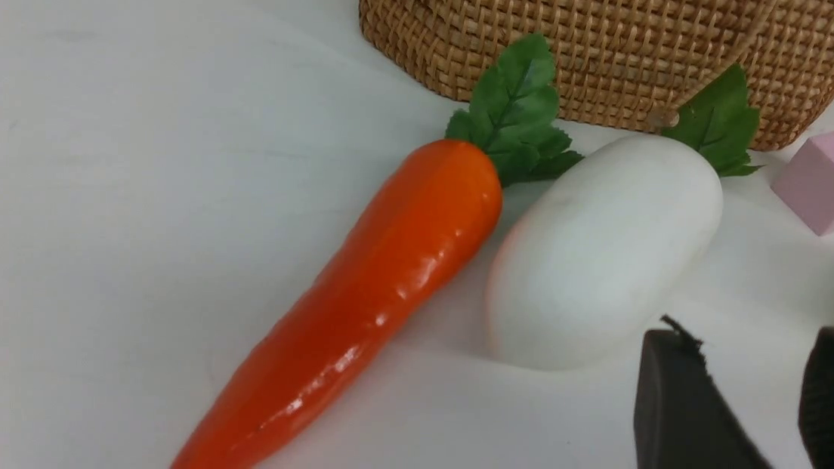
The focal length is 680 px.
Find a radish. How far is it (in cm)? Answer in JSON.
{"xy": [602, 251], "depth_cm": 21.6}
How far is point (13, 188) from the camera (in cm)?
21.8
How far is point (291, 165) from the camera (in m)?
0.263
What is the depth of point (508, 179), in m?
0.263
